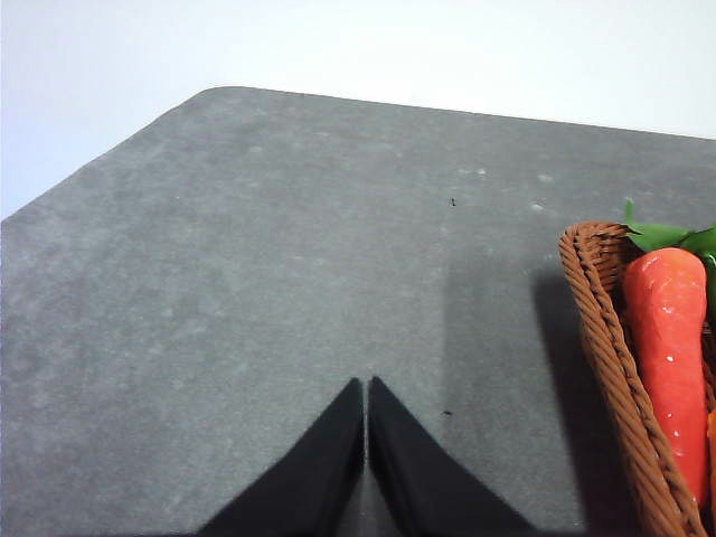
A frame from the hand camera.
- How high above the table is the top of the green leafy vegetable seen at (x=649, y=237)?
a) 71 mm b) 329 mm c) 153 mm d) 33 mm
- a
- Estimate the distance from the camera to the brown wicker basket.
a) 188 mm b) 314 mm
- b
